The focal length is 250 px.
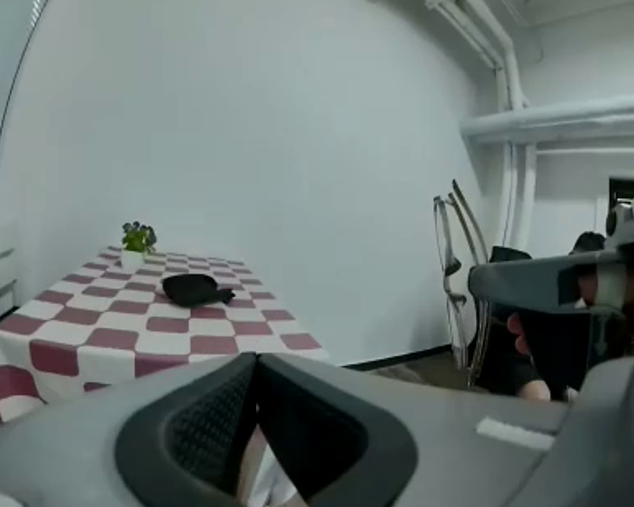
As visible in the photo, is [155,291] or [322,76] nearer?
[155,291]

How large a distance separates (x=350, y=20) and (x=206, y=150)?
4.160ft

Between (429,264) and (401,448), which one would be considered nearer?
(401,448)

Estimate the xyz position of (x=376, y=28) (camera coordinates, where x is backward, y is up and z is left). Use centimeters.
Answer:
(-132.6, 147.4, -48.5)

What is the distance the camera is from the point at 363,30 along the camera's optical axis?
127.6 centimetres

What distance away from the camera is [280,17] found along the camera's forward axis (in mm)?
1002

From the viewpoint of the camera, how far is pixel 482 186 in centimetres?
218.6

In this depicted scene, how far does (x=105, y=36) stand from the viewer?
605 mm

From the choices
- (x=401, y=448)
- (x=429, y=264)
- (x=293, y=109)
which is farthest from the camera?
(x=429, y=264)

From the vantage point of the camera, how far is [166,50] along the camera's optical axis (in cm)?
77.1

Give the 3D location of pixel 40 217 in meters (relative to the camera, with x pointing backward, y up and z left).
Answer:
(-0.634, 0.139, 1.148)

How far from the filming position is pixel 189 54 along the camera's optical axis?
0.83 m

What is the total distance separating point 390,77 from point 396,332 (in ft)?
5.82

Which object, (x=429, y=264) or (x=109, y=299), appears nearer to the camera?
(x=109, y=299)

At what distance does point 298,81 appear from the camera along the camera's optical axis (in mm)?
1125

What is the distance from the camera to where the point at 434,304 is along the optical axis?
2068 mm

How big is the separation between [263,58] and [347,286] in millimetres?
1344

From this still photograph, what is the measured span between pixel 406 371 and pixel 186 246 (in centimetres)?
183.4

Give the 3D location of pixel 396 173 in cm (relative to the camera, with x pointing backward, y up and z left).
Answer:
(-157.2, 50.7, -52.5)

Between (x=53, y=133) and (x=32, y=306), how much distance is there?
88.9 cm

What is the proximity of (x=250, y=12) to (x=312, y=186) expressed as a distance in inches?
39.20

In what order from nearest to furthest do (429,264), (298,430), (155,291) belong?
1. (298,430)
2. (155,291)
3. (429,264)

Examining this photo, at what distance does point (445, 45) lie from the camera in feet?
5.61
